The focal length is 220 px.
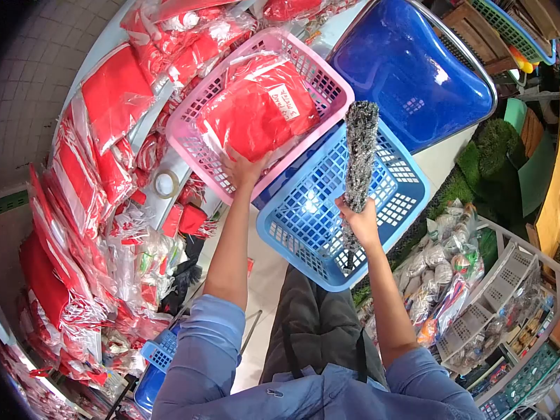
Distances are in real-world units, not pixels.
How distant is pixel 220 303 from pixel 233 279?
6.1 centimetres

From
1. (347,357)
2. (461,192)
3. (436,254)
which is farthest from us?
(461,192)

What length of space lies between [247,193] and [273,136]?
0.635 feet

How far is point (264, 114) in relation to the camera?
534mm

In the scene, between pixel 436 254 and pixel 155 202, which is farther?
pixel 436 254

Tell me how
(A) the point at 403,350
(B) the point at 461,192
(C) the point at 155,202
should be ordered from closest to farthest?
1. (A) the point at 403,350
2. (C) the point at 155,202
3. (B) the point at 461,192

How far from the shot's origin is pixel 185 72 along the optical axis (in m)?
0.242

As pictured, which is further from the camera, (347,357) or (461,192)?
(461,192)

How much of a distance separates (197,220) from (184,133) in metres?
0.563

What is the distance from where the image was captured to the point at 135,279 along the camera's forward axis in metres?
0.815

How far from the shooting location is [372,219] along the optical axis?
38.2cm

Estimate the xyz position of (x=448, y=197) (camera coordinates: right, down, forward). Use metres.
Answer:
(1.003, -0.077, 0.995)

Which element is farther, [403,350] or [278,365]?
[278,365]

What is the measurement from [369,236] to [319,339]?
395 mm

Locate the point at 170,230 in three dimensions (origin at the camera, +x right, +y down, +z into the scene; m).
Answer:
(-0.479, 0.088, 0.854)

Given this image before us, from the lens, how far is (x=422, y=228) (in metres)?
1.051

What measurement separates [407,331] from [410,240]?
37.06 inches

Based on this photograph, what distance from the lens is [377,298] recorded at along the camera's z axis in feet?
1.172

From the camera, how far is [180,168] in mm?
648

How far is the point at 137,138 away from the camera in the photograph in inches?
11.42

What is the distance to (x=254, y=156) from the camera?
0.586 metres

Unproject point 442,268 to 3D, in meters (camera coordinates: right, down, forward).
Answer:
(0.744, 0.273, 0.756)

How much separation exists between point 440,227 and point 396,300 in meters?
0.787
